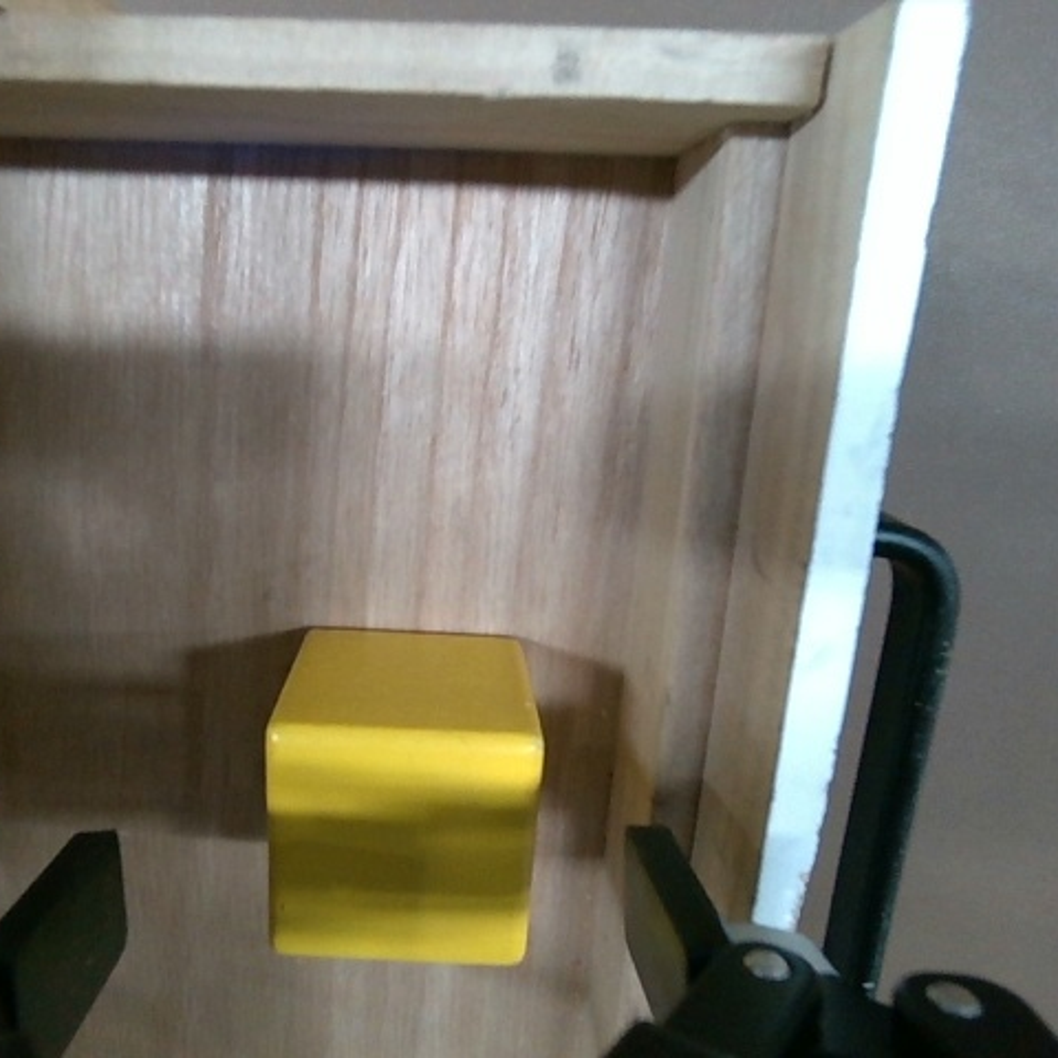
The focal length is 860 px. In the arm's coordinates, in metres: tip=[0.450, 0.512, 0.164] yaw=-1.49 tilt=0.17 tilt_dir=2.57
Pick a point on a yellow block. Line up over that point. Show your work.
Yellow block: pixel (406, 794)
Going straight down, the gripper lands at: (374, 842)
Offset right in the picture ≈ 0.009 m
Offset up in the picture ≈ 0.020 m
Picture right, in the arm's axes = (cos(yaw), sin(yaw)) = (cos(-1.49), sin(-1.49)) = (0.081, -0.997)
Picture up, in the arm's axes = (-sin(yaw), cos(yaw)) = (0.997, 0.081)
Move = offset right × picture right + offset up × picture up = 0.009 × (0.081, -0.997) + 0.020 × (0.997, 0.081) = (0.021, -0.007) m
Goal = tip + move = (0.450, 0.512) + (0.021, -0.007) = (0.471, 0.505) m
Distance to move = √(0.021² + (-0.007)²) = 0.022 m
Lined up already (within 0.02 m)? 0.022 ≥ 0.02, so no
